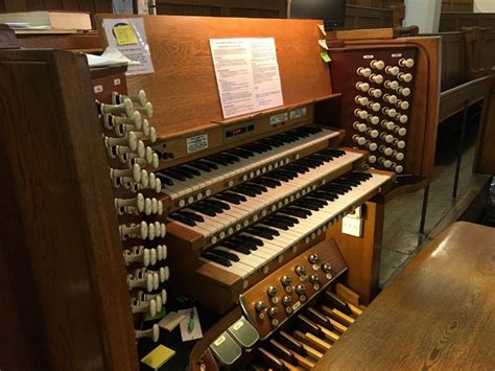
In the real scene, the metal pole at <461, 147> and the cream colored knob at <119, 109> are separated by 3.00 m, point to point.
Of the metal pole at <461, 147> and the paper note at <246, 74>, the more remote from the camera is the metal pole.
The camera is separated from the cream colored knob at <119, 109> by 1.79 m.
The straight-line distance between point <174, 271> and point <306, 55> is 1.18 m.
